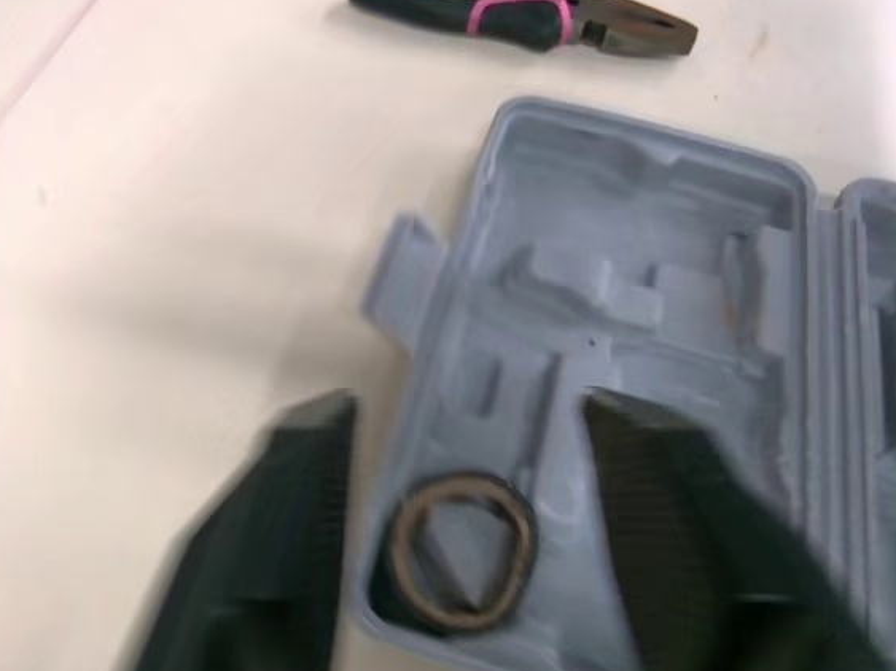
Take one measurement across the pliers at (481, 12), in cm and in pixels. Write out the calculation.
True span ≈ 14.7 cm
Endpoints: (359, 7), (688, 22)
Apparent span = √((688 − 359)² + (22 − 7)²) = 329 px
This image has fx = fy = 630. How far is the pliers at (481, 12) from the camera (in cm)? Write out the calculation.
Depth = focal length × true span ÷ apparent span = 630 × 14.7 ÷ 329 = 28.1 cm
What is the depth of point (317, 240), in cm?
22.5
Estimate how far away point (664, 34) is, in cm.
27.3
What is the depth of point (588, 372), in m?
0.193
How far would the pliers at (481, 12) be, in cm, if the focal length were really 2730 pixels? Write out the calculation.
Depth = focal length × true span ÷ apparent span = 2730 × 14.7 ÷ 329 = 122.0 cm
